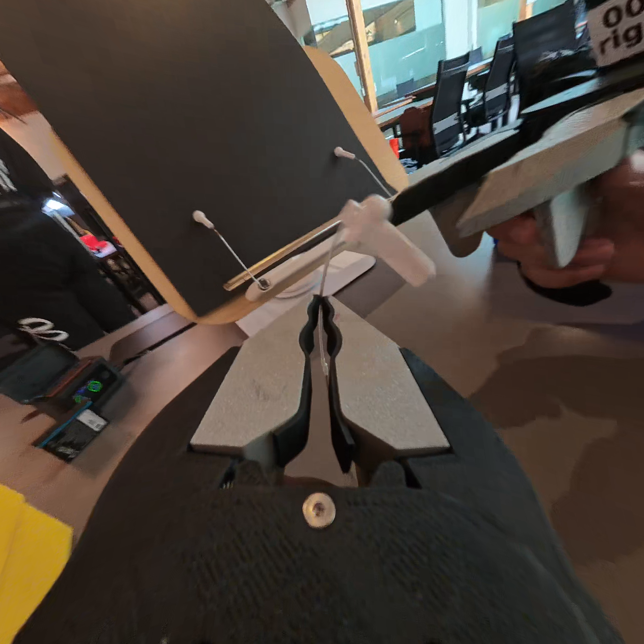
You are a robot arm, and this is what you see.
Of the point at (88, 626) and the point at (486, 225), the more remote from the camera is the point at (486, 225).
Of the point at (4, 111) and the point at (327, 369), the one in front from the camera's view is the point at (327, 369).
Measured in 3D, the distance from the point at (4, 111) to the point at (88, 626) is 7.62 m.
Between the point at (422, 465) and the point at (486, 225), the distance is 0.09 m.
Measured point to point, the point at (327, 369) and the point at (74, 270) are 1.44 m apart.
